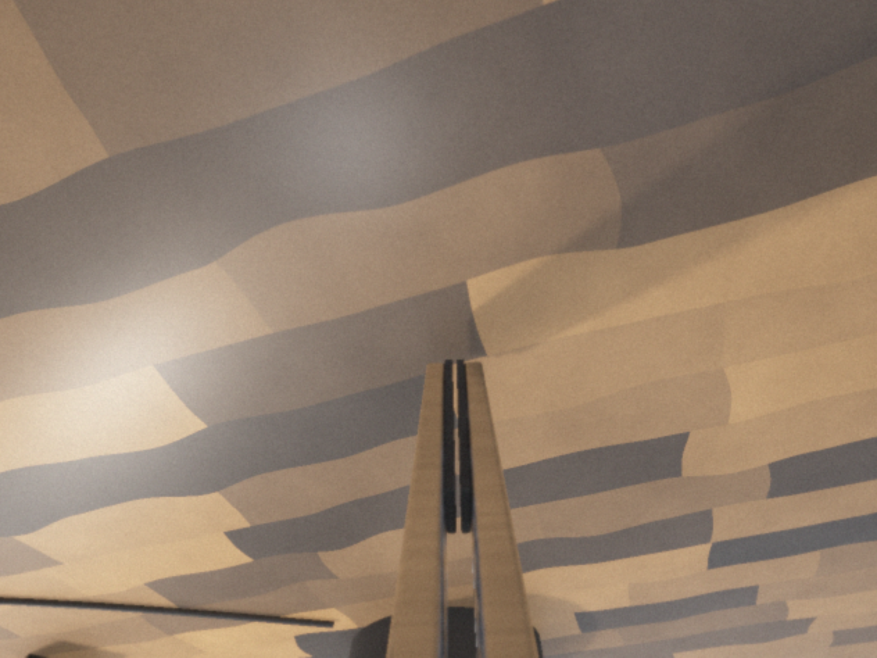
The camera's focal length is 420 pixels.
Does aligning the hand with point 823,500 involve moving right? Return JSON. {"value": true}
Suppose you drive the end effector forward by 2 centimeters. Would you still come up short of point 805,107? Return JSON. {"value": false}
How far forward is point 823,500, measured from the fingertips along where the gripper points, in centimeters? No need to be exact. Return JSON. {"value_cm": 1}
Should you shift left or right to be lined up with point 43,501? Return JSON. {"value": "left"}
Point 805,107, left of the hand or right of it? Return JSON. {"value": "right"}
